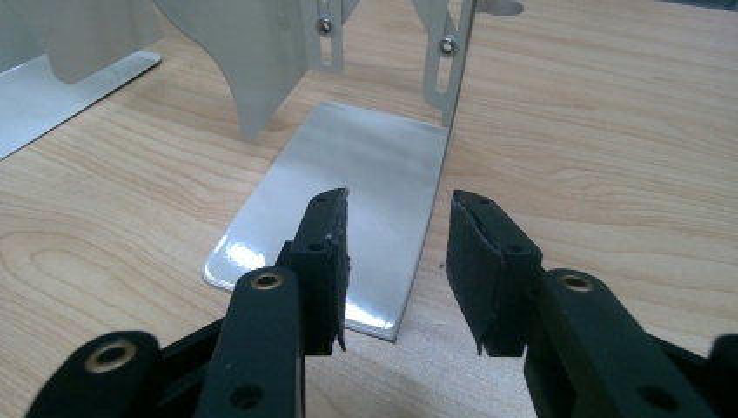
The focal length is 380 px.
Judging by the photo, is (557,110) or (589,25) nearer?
(557,110)

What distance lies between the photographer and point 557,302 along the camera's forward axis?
6.3 cm

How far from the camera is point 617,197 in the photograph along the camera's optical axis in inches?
7.47

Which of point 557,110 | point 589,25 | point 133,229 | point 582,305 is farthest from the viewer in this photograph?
point 589,25

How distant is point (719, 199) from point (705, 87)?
12.2cm

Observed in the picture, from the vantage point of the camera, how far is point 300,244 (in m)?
0.08

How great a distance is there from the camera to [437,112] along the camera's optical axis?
236mm

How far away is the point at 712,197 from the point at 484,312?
191 millimetres

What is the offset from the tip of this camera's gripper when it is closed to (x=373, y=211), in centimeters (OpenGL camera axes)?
(-0.6, 0.5, -6.8)

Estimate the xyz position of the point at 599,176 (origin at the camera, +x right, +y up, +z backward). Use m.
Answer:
(0.123, 0.017, -0.200)

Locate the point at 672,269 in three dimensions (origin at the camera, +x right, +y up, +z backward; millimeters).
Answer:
(131, -26, -161)

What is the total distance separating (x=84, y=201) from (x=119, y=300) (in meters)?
0.07

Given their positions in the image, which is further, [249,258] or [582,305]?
[249,258]

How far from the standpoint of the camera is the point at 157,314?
0.14 meters

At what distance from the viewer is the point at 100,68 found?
0.24 meters

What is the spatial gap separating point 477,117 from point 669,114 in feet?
0.41

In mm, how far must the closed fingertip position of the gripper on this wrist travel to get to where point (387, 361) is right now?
52

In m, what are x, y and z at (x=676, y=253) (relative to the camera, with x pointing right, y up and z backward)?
(0.137, -0.020, -0.167)

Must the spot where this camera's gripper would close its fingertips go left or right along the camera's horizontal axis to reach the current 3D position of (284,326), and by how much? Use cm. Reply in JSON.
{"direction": "left", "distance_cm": 2.2}

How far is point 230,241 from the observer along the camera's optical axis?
167 mm

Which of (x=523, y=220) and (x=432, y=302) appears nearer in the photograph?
(x=432, y=302)

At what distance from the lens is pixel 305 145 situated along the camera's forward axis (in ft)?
0.70

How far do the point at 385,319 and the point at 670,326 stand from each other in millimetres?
110

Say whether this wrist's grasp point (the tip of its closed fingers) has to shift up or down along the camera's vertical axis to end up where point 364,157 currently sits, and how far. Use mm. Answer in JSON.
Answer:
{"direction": "up", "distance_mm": 34}

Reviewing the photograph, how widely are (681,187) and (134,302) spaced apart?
0.26m

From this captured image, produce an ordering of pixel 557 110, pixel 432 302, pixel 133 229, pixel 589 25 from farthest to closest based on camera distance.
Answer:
1. pixel 589 25
2. pixel 557 110
3. pixel 133 229
4. pixel 432 302

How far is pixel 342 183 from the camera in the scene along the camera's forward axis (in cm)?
19.3
